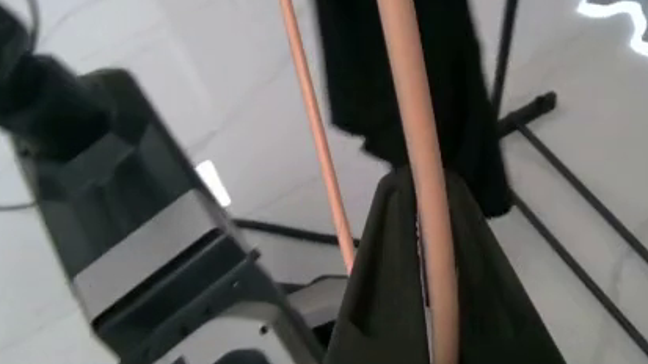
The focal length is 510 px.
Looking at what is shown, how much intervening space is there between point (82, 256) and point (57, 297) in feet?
2.705

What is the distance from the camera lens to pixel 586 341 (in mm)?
962

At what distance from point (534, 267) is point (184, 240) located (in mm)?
842

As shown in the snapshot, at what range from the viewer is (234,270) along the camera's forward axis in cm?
46.2

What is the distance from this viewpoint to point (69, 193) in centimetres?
52.3

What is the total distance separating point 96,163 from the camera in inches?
20.73

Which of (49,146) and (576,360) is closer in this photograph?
(49,146)

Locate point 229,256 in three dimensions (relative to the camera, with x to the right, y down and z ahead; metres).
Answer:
(-0.084, 0.067, 0.465)

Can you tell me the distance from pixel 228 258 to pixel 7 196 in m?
1.161

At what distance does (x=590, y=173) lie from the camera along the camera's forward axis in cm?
114.4

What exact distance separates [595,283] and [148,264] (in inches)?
36.35

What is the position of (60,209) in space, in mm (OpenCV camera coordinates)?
(-257, 27, 519)

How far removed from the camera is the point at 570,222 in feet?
3.586

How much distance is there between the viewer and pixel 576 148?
118.3cm

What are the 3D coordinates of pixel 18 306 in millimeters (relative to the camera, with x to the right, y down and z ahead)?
(-696, 286, 1213)

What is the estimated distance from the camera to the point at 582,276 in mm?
1025

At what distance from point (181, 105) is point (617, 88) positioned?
117.0cm

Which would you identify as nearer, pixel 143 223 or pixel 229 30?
pixel 143 223

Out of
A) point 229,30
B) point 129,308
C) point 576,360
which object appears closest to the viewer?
point 129,308

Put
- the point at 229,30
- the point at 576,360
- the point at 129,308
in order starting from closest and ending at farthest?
the point at 129,308, the point at 576,360, the point at 229,30

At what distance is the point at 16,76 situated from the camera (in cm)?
45.9

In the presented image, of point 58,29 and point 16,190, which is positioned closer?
point 16,190

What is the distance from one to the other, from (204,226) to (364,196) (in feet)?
2.511
